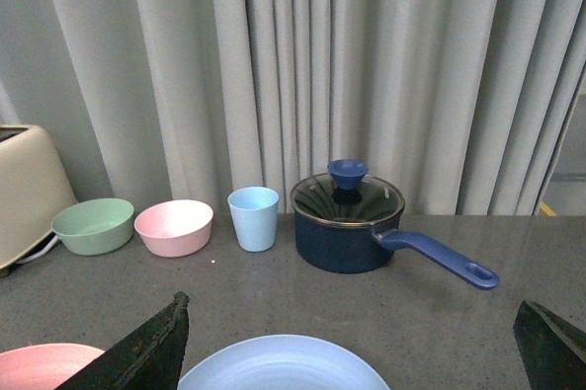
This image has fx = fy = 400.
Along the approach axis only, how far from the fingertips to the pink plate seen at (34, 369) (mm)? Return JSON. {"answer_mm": 189}
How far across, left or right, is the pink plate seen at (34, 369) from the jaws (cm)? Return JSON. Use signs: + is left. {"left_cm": 29.3}
